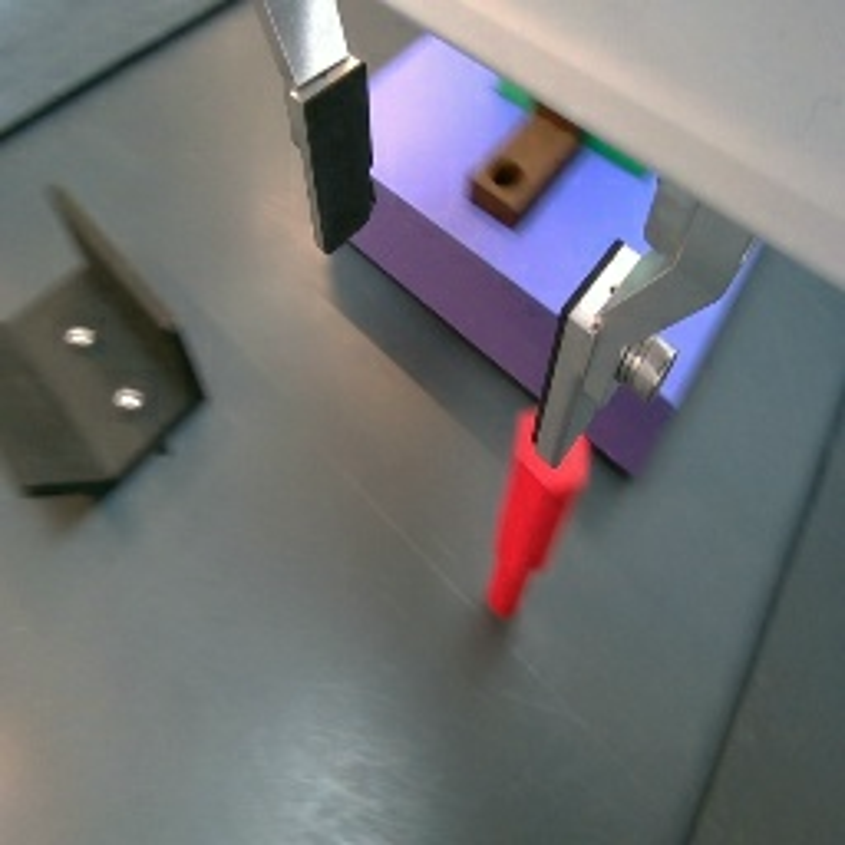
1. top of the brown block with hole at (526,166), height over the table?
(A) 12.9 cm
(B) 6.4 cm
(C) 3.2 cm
B
